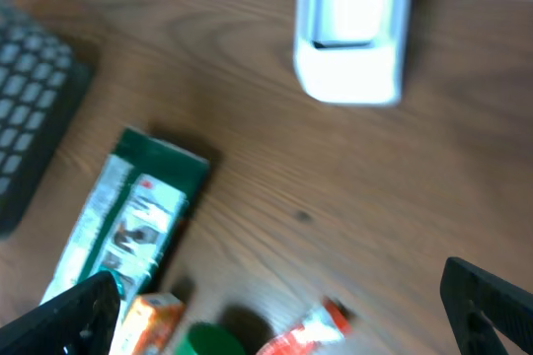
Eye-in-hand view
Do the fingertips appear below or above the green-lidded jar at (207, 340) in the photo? above
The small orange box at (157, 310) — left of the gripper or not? yes
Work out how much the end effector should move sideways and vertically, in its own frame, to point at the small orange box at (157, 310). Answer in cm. left by 11.7, down by 18.7
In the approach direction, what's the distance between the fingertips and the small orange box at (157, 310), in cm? 16.5
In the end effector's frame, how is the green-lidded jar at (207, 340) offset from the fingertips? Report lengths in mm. left by 60, down by 193, forward by 135
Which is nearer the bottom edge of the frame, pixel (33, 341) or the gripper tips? pixel (33, 341)
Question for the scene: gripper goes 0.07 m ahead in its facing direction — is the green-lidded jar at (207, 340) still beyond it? yes
